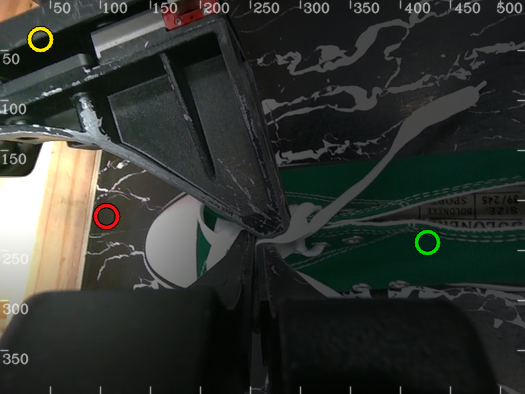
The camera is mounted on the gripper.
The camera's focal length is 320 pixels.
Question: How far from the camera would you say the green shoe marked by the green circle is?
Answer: 13.5 centimeters

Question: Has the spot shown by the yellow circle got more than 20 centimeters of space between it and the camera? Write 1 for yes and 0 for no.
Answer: 0

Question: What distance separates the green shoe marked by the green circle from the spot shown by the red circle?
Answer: 28.7 centimeters

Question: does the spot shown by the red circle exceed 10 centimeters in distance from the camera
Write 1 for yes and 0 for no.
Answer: 1

